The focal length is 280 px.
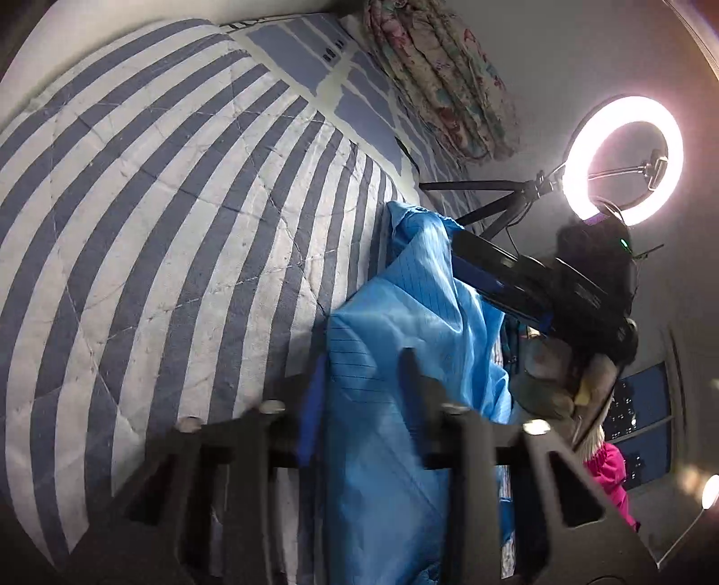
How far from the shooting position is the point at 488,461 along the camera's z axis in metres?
0.05

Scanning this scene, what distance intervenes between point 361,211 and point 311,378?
0.14 m

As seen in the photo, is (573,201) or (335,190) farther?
(573,201)

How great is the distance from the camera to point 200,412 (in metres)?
0.08

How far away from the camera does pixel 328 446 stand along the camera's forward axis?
10.5cm

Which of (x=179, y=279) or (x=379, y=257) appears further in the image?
(x=379, y=257)

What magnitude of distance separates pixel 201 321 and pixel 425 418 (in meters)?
0.08

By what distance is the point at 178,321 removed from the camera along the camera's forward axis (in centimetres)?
8.0

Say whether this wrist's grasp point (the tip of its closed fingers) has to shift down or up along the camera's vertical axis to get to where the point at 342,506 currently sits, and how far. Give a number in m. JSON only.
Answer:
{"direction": "down", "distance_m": 0.054}

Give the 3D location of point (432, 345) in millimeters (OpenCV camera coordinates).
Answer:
(40, 32, 148)

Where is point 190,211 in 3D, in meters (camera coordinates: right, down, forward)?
(-0.068, -0.030, 0.094)

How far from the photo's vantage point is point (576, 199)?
31.1 centimetres

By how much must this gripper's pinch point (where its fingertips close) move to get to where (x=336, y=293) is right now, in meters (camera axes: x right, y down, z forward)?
(-0.013, -0.031, 0.023)

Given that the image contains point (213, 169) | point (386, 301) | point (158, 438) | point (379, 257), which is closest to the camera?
point (158, 438)

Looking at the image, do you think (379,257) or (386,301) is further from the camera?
(379,257)

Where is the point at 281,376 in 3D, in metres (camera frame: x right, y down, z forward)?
(-0.033, 0.037, 0.108)

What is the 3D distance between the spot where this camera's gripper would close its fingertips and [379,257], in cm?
9.4

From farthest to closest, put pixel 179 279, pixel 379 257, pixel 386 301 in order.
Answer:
pixel 379 257, pixel 386 301, pixel 179 279

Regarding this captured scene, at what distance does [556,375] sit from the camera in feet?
0.44

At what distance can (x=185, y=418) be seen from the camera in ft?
0.23

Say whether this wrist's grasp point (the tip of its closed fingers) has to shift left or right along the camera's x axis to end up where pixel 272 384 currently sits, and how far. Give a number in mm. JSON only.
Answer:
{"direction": "left", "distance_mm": 35}

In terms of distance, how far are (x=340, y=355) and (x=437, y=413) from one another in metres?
0.06

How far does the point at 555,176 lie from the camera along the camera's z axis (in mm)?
300

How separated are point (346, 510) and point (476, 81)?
942 mm

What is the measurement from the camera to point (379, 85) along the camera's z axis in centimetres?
46.7

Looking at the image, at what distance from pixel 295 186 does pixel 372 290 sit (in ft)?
0.25

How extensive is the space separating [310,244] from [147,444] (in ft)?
0.40
